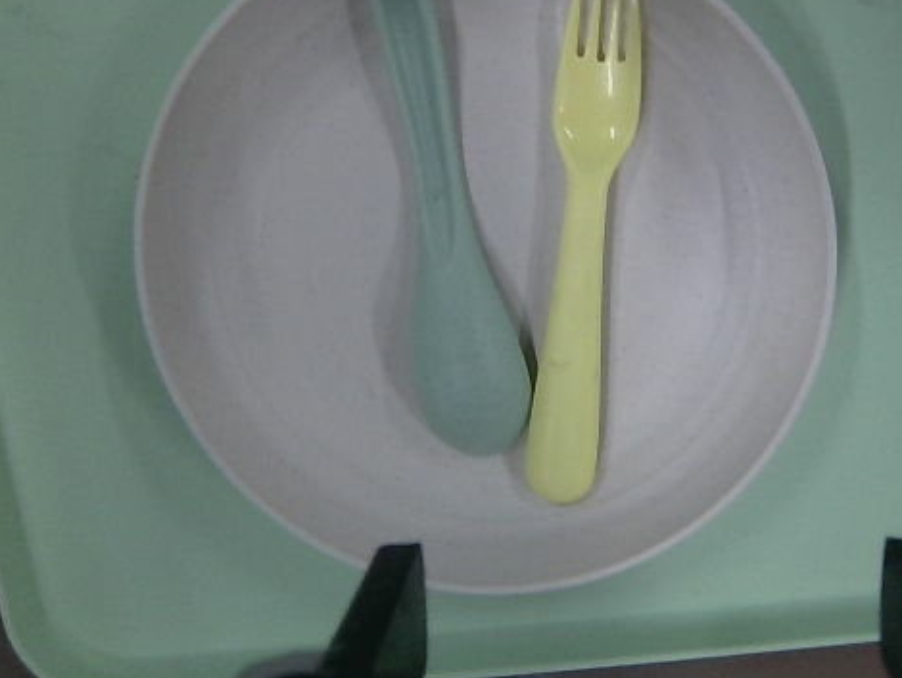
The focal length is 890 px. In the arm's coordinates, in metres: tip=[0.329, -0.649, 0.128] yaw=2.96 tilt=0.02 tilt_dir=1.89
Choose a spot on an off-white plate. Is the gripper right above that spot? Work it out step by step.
Off-white plate: pixel (275, 214)
Spot straight below the gripper: (621, 392)
Error right in the picture: about -0.102 m
Error up in the picture: about 0.059 m
Picture right, in the arm's axes = (cos(yaw), sin(yaw)) = (cos(2.96), sin(2.96)) = (-0.984, 0.181)
Picture up, in the arm's axes = (-sin(yaw), cos(yaw)) = (-0.181, -0.984)
Move = error right * picture right + error up * picture up = -0.102 * (-0.984, 0.181) + 0.059 * (-0.181, -0.984) = (0.090, -0.077) m
Target = tip + move = (0.329, -0.649) + (0.090, -0.077) = (0.419, -0.726) m
Length of the move = sqrt(0.090^2 + (-0.077)^2) = 0.118 m
Lined up (within 0.02 m)? 0.118 >= 0.02, so no
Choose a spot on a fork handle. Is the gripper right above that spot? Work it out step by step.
Fork handle: pixel (565, 421)
Spot straight below the gripper: (621, 392)
Error right in the picture: about -0.017 m
Error up in the picture: about -0.005 m
Picture right, in the arm's axes = (cos(yaw), sin(yaw)) = (cos(2.96), sin(2.96)) = (-0.984, 0.181)
Picture up, in the arm's axes = (-sin(yaw), cos(yaw)) = (-0.181, -0.984)
Move = error right * picture right + error up * picture up = -0.017 * (-0.984, 0.181) + (-0.005) * (-0.181, -0.984) = (0.018, 0.002) m
Target = tip + move = (0.329, -0.649) + (0.018, 0.002) = (0.347, -0.647) m
Length of the move = sqrt(0.018^2 + 0.002^2) = 0.018 m
Lined up (within 0.02 m)? 0.018 < 0.02, so yes
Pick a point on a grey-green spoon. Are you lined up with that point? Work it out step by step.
Grey-green spoon: pixel (471, 369)
Spot straight below the gripper: (621, 392)
Error right in the picture: about -0.046 m
Error up in the picture: about 0.011 m
Picture right, in the arm's axes = (cos(yaw), sin(yaw)) = (cos(2.96), sin(2.96)) = (-0.984, 0.181)
Picture up, in the arm's axes = (-sin(yaw), cos(yaw)) = (-0.181, -0.984)
Move = error right * picture right + error up * picture up = -0.046 * (-0.984, 0.181) + 0.011 * (-0.181, -0.984) = (0.043, -0.019) m
Target = tip + move = (0.329, -0.649) + (0.043, -0.019) = (0.372, -0.668) m
Length of the move = sqrt(0.043^2 + (-0.019)^2) = 0.047 m
Lined up (within 0.02 m)? 0.047 >= 0.02, so no
